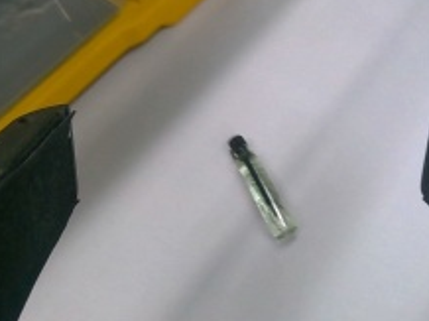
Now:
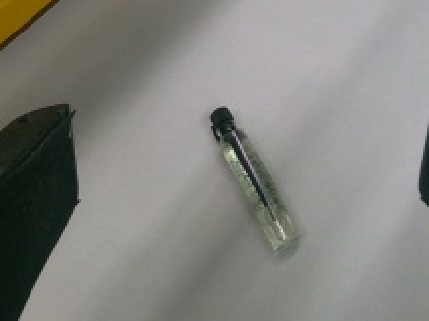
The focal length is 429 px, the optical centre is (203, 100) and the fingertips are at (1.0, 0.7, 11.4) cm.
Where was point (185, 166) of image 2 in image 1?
[209, 180]
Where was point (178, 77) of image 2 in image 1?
[205, 115]
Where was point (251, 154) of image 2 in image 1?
[259, 168]
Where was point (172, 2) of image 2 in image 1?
[201, 59]
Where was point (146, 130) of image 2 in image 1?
[180, 155]
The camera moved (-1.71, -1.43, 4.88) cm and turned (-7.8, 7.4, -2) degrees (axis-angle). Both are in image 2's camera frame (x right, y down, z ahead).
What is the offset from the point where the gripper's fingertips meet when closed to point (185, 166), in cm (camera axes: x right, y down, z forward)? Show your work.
Match in image 1: (209, 180)
Lens distortion: small
Without the rotation = (209, 180) rotated by (7.8, -7.4, 2) degrees = (152, 120)
Disparity in y = 120 - 166 = -46 px
Pixels from centre = 120 - 100 = 20 px
Depth = (focal length * move down - pixels from centre * move ahead) / disparity = (429 * (-1.43) - 20 * 4.88) / (-46) = (-613.47 - 97.6) / (-46) = -711.07 / (-46) = 15.5 cm
Right of the camera = (x - centre x) * depth / focal length = (185 - 203) * 15.5 / 429 = -0.7 cm
Down from the camera = (y - centre y) * depth / focal length = (166 - 100) * 15.5 / 429 = 2.4 cm
Offset = (right, down, depth) - fingertips = (-0.7, 2.4, 15.5) - (1.0, 0.7, 11.4) = (-1.7, 1.7, 4.1) cm
Between the fingers? no
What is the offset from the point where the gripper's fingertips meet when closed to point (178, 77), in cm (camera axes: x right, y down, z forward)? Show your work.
Match in image 1: (205, 115)
Lens distortion: small
Without the rotation = (205, 115) rotated by (7.8, -7.4, 2) degrees = (150, 55)
Disparity in x = 150 - 178 = -28 px
Pixels from centre = 150 - 203 = -53 px
Depth = (focal length * move right - pixels from centre * move ahead) / disparity = (429 * (-1.71) - (-53) * 4.88) / (-28) = (-733.59 - (-258.64)) / (-28) = -474.95 / (-28) = 17.0 cm
Right of the camera = (x - centre x) * depth / focal length = (178 - 203) * 17.0 / 429 = -1.0 cm
Down from the camera = (y - centre y) * depth / focal length = (77 - 100) * 17.0 / 429 = -0.9 cm
Offset = (right, down, depth) - fingertips = (-1.0, -0.9, 17.0) - (1.0, 0.7, 11.4) = (-2.0, -1.6, 5.6) cm
Between the fingers? no
